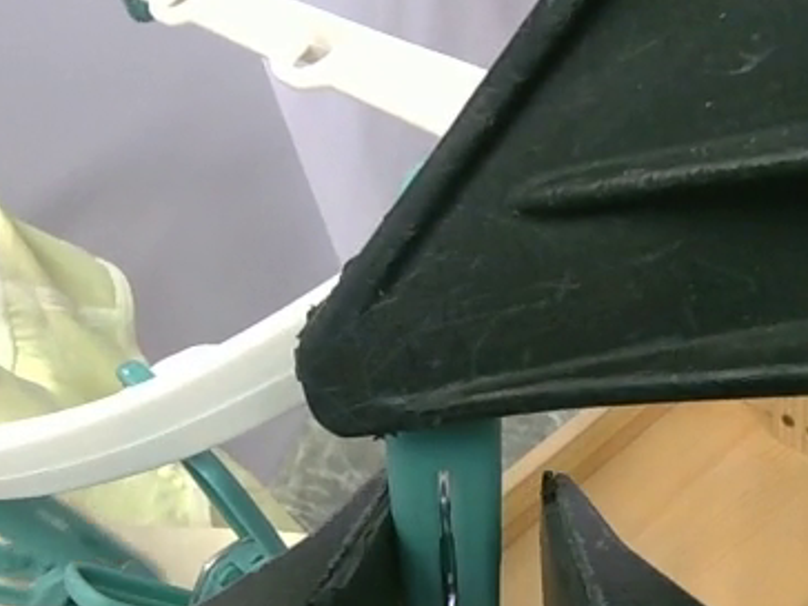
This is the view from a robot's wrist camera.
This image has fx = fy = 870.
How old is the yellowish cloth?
Can't tell from the photo
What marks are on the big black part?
Fine scratches and scuffs
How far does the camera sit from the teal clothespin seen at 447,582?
Maybe 12.5 centimeters.
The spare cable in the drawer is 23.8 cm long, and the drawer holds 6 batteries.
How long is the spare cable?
The spare cable is 23.8 cm long.
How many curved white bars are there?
One
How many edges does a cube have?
Twelve
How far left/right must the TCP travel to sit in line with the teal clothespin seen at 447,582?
Around 0.3 centimeters left.
